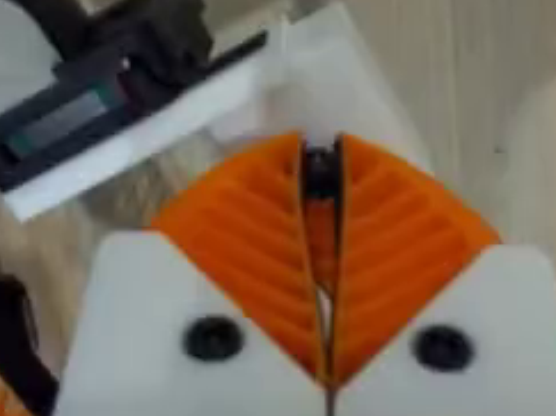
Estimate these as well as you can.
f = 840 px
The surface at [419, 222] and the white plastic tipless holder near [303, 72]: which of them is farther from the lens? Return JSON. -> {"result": "white plastic tipless holder near [303, 72]"}
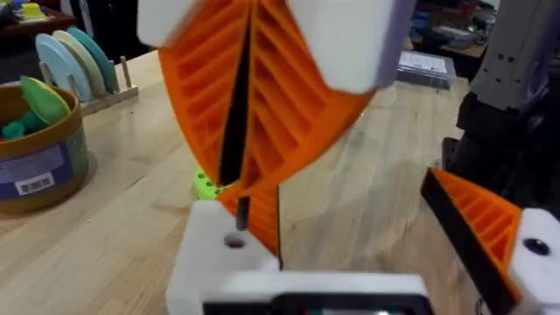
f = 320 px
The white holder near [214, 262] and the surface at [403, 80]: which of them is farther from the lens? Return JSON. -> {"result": "surface at [403, 80]"}
